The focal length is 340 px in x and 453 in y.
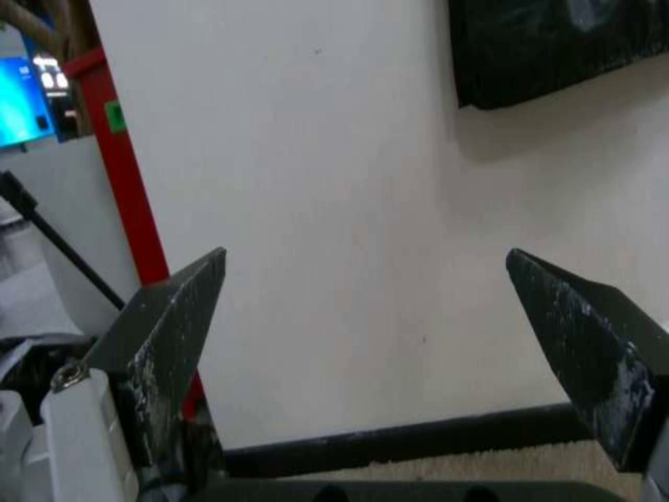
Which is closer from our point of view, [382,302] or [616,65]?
[616,65]

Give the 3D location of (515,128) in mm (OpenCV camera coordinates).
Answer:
(221, -115, 410)

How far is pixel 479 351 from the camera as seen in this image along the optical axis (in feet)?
1.66

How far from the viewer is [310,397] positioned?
0.55 meters

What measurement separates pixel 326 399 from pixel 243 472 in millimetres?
202

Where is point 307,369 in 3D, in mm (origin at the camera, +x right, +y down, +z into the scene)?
(-41, 136, 537)

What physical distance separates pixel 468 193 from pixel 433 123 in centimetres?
8.4

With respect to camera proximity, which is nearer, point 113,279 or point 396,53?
point 396,53

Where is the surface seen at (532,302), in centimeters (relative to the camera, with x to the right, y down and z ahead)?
(6.4, 1.2, 10.9)

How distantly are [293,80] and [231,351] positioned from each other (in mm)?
320

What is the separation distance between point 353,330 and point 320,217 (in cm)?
14.1

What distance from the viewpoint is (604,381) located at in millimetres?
80

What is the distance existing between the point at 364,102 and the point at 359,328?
241mm

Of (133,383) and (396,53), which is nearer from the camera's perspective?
(133,383)

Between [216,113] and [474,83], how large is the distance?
0.31 metres

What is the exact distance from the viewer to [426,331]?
19.82 inches

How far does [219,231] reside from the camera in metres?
0.48

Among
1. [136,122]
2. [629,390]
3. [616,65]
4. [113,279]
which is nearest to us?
[629,390]

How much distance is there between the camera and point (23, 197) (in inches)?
26.52

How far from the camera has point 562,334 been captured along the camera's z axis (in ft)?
0.31

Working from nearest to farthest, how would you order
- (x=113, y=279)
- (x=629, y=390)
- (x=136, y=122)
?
(x=629, y=390) → (x=136, y=122) → (x=113, y=279)

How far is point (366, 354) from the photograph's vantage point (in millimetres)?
522

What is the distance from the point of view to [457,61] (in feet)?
1.19
